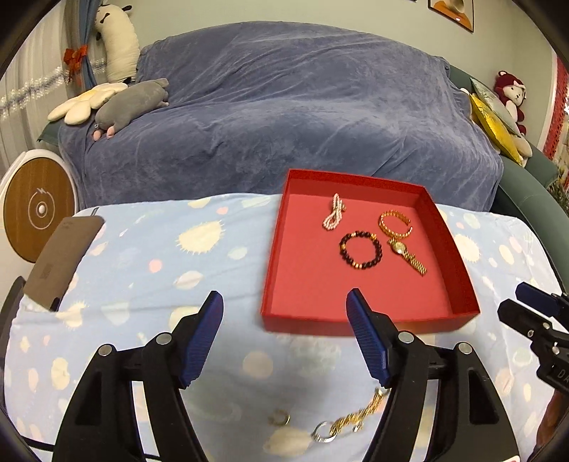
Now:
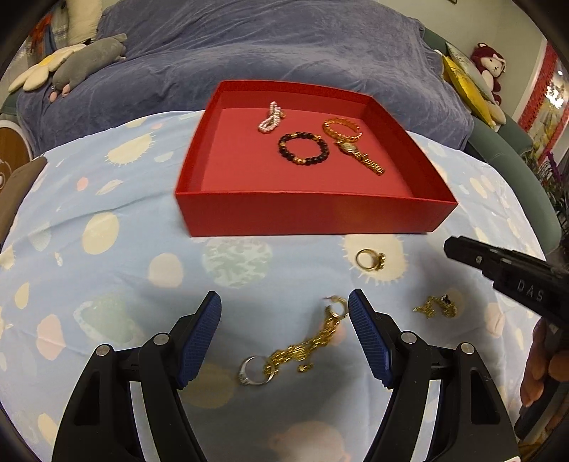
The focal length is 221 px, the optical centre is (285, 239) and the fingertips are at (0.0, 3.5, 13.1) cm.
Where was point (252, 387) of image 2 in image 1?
[321, 442]
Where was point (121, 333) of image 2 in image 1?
[221, 409]
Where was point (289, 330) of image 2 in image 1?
[349, 404]
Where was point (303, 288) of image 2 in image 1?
[361, 376]
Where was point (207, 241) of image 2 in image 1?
[291, 343]
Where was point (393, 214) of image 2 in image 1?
[432, 323]
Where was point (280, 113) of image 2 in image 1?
[341, 207]
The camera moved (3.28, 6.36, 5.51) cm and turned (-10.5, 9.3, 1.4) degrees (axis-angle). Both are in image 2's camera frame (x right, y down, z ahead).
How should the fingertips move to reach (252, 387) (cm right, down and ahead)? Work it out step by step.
Same point in image 1: (321, 442)
Lens distortion: too large to triangulate
Depth by eye ≈ 11.2 cm
Right of the camera ≈ -2.0 cm
Down from the camera ≈ 9.1 cm
From the fingertips = (right, down, depth) - fingertips = (-2.0, 9.1, 11.2) - (0.0, 3.5, 13.1) = (-2.0, 5.6, -1.9) cm
Between the fingers? no
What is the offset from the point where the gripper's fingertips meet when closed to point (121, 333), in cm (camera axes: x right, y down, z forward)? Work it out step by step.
Same point in image 1: (221, 409)
Lens distortion: too large to triangulate
Depth by eye ≈ 11.2 cm
Right of the camera ≈ -11.6 cm
Down from the camera ≈ 6.6 cm
From the fingertips = (right, down, depth) - fingertips = (-11.6, 6.6, 11.2) - (0.0, 3.5, 13.1) = (-11.6, 3.1, -1.9) cm
Between the fingers? no
